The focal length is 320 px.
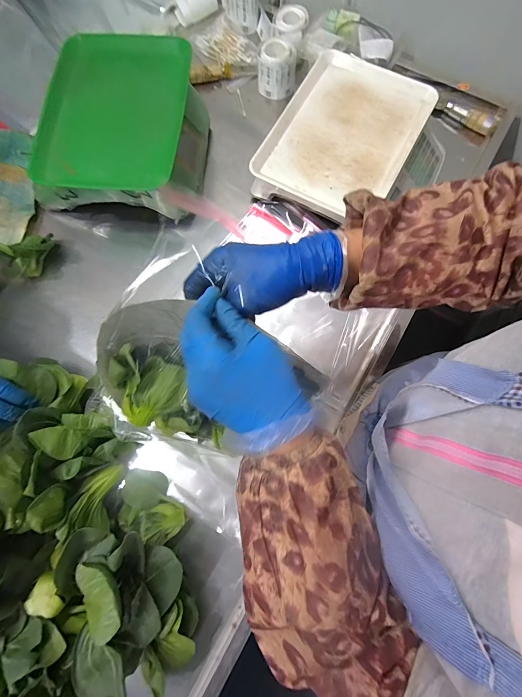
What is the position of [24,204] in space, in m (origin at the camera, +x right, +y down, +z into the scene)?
(-0.432, -0.264, 0.584)

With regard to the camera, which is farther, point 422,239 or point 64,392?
point 64,392

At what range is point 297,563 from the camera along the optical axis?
20.7cm

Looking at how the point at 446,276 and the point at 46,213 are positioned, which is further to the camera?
the point at 46,213

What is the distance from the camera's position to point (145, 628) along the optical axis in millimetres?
374

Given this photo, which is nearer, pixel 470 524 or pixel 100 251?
pixel 470 524

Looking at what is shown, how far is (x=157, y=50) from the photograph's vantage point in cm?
50.1

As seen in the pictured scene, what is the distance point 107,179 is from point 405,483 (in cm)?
54.4

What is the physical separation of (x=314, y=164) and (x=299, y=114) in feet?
0.299

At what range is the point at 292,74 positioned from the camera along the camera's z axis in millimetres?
604

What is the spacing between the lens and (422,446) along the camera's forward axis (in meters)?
0.248

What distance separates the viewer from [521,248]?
250 millimetres

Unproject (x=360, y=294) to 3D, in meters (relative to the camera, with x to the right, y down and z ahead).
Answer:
(0.082, -0.044, 0.261)

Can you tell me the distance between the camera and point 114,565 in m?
0.349

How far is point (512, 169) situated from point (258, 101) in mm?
554

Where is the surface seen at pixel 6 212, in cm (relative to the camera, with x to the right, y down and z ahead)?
(-46.5, -24.9, 58.2)

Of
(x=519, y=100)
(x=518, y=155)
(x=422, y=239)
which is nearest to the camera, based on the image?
(x=422, y=239)

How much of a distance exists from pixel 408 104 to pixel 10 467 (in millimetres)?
796

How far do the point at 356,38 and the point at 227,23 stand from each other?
0.268 metres

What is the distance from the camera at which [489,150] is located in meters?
0.671

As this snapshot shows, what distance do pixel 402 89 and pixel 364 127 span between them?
0.323 ft

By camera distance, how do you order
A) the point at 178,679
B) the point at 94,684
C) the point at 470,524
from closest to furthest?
the point at 470,524
the point at 94,684
the point at 178,679

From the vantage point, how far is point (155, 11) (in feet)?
2.169
